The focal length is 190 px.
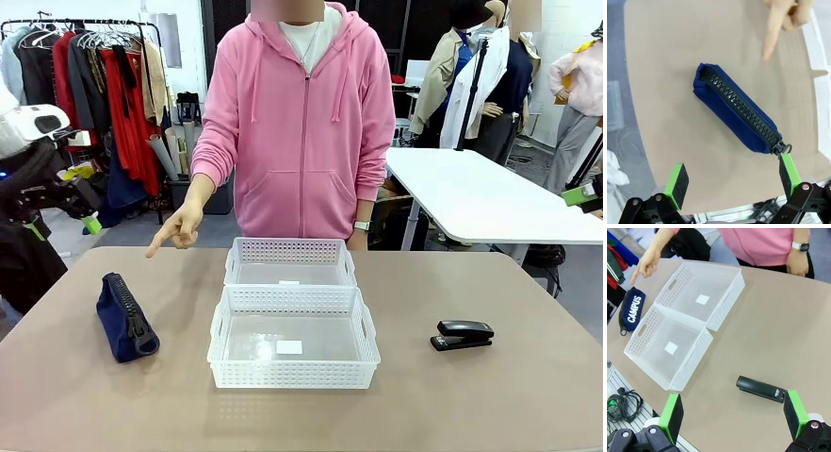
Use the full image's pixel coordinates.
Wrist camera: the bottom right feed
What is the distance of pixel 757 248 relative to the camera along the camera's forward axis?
0.661 meters

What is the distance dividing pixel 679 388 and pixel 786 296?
1.370 ft

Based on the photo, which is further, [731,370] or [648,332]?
[648,332]

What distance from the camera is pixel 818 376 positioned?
41.1cm

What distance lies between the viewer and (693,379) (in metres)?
0.564

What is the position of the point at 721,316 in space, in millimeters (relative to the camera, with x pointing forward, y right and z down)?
(588, 8, -73)

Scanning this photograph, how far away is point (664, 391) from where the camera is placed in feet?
1.948

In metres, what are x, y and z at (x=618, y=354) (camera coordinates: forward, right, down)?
(0.792, -0.456, 0.066)

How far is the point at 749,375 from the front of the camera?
49.3 centimetres

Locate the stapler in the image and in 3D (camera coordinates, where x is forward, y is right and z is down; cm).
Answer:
[761, 389], at (41.9, 9.7, 11.3)

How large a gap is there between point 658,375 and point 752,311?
363 millimetres

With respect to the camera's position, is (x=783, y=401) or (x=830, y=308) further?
(x=830, y=308)

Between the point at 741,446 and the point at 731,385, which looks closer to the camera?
the point at 741,446

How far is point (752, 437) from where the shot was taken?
0.419 meters

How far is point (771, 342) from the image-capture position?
0.504 metres

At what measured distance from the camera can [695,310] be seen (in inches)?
26.79

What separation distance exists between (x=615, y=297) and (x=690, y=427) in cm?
183.3

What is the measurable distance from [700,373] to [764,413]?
8.78 inches
